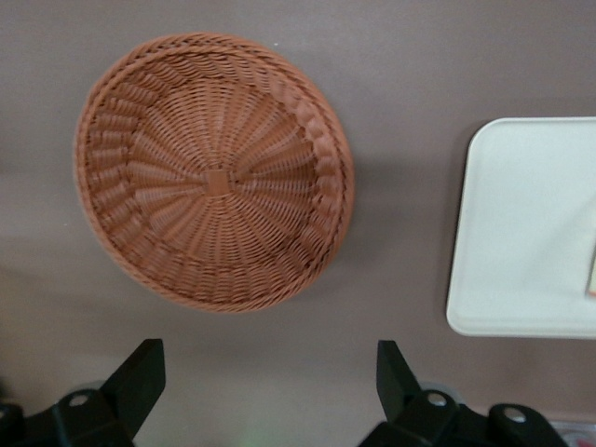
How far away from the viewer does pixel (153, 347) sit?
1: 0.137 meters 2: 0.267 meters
1: 0.137 meters
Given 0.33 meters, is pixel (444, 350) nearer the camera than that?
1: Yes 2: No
2: No
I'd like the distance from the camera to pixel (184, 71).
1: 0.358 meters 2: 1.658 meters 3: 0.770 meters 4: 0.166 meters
1: 0.358 meters
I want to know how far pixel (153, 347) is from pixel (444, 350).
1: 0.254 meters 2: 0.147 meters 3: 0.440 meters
3: 0.440 meters
